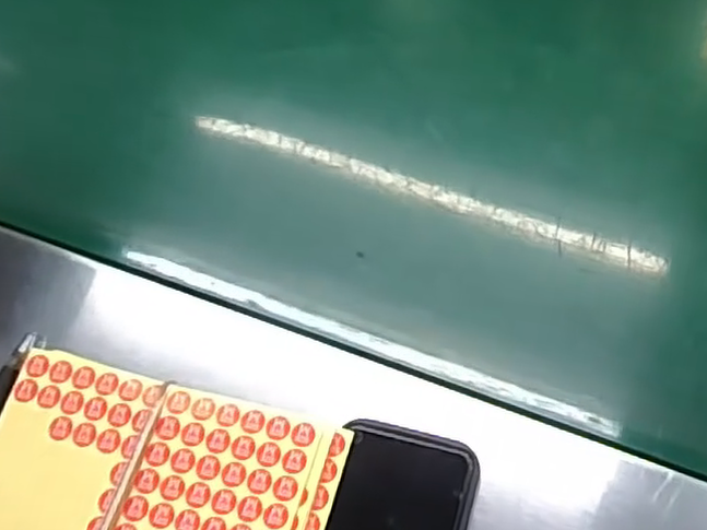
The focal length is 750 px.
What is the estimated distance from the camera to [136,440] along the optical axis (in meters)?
0.418

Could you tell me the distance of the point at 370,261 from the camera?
49.5cm

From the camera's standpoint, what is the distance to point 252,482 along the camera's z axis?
0.399 m

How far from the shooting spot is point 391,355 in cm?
45.1

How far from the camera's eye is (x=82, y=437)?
1.394 ft

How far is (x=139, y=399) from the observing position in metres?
0.428

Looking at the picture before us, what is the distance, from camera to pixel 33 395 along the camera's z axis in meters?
0.442

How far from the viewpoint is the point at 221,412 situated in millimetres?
415
